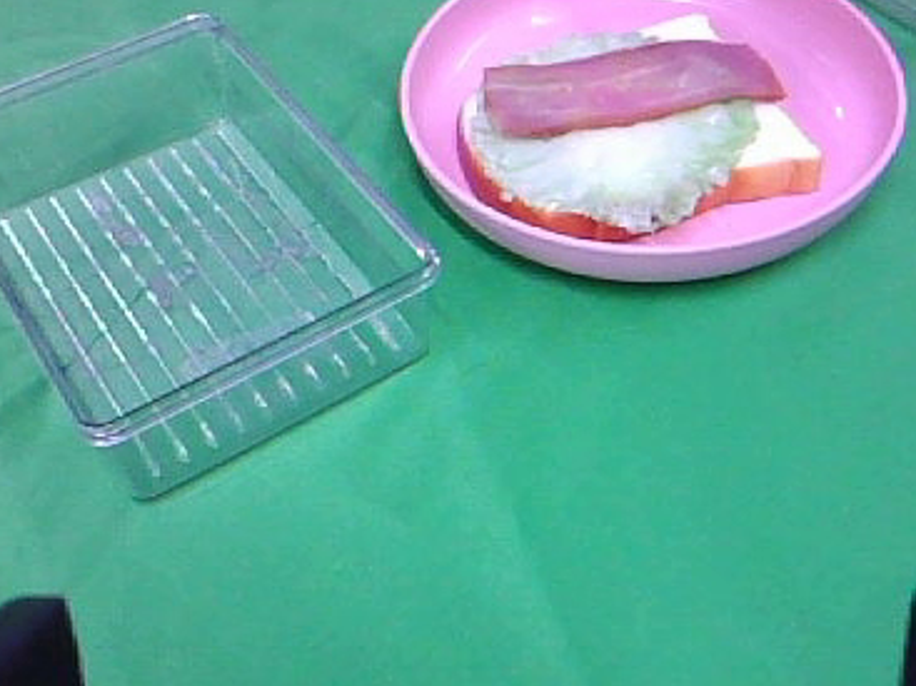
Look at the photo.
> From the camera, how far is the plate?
0.544 meters.
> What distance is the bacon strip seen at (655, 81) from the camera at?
0.515 meters.
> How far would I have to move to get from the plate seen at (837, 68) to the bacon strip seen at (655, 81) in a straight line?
0.089 meters.
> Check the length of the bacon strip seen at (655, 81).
0.123 meters.
